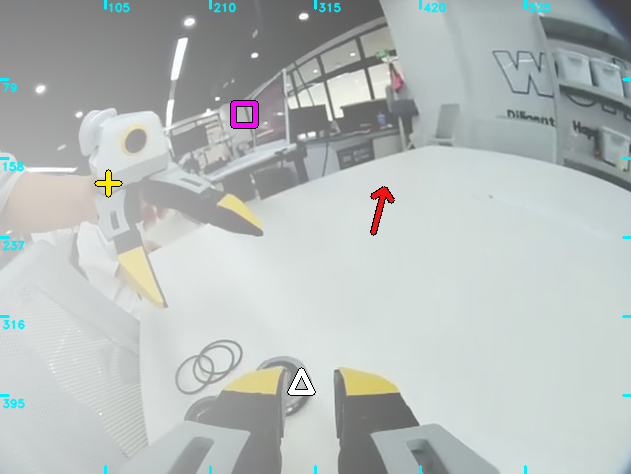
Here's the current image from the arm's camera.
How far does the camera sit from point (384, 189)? 49.7cm
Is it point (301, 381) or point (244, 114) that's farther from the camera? point (244, 114)
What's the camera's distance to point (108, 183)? 15.2cm
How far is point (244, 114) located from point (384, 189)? 491.1cm
